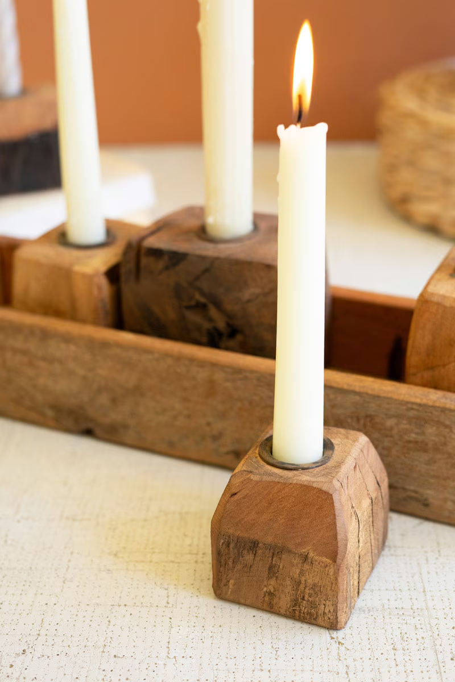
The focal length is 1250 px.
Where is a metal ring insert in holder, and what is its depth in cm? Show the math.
Position in the image: (288, 464)
Edges: (259, 456), (331, 457)
Span in the image = sqrt((331 - 259)**2 + (457 - 456)**2) = 72 px
True span ~ 3.2 cm
Depth = focal length * true span / span in the image = 1250 * 3.2 / 72 = 55.6 cm
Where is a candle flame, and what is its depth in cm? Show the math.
Position in the image: (302, 74)
Edges: (300, 125), (306, 21)
Span in the image = sqrt((306 - 300)**2 + (125 - 21)**2) = 104 px
True span ~ 4.3 cm
Depth = focal length * true span / span in the image = 1250 * 4.3 / 104 = 51.7 cm
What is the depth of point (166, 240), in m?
0.669
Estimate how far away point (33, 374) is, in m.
0.697
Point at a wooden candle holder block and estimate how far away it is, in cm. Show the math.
Position in the image: (203, 285)
Edges: (123, 266), (328, 306)
Span in the image = sqrt((328 - 123)**2 + (306 - 266)**2) = 209 px
True span ~ 11.0 cm
Depth = focal length * true span / span in the image = 1250 * 11.0 / 209 = 65.8 cm
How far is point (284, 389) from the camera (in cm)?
54.3
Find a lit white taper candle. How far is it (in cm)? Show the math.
Position in the image: (300, 275)
Edges: (297, 462), (307, 23)
Span in the image = sqrt((307 - 297)**2 + (462 - 23)**2) = 439 px
True span ~ 18.4 cm
Depth = focal length * true span / span in the image = 1250 * 18.4 / 439 = 52.4 cm
